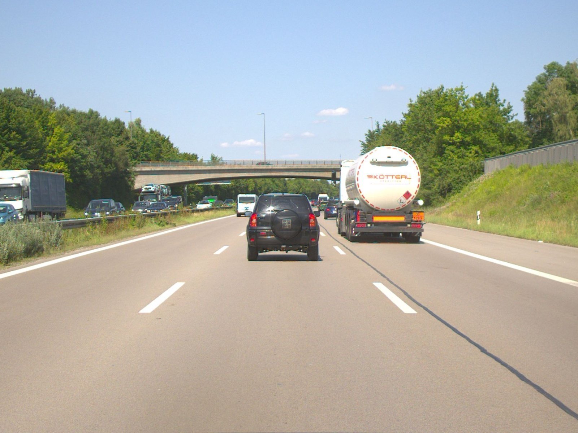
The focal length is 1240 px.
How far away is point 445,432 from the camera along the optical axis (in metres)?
8.11

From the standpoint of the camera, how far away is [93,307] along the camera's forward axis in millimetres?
17156

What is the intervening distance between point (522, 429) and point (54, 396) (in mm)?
3603

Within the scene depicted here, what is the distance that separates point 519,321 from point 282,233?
43.6 ft

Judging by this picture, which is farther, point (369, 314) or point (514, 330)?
point (369, 314)

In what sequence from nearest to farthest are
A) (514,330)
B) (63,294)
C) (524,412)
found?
(524,412) → (514,330) → (63,294)

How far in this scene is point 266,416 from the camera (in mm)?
8592

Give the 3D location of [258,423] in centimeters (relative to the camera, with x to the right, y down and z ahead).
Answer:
(-21, 141, 852)

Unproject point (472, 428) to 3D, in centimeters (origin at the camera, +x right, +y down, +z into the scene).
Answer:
(122, 139, 821)

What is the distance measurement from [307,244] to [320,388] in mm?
18707

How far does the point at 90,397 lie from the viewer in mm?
9463

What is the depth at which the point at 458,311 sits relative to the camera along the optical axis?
16964 millimetres

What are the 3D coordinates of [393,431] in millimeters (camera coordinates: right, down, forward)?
(695, 1416, 8206)

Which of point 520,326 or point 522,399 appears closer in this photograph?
point 522,399

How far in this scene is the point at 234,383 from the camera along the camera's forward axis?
33.3 feet

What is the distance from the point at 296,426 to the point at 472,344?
5198 millimetres

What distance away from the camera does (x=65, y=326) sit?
14668mm

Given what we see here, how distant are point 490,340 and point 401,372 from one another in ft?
9.57

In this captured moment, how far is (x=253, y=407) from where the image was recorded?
9071mm

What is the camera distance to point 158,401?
9.33 metres

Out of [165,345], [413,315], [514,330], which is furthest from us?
[413,315]

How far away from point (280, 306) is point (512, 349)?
5388 mm
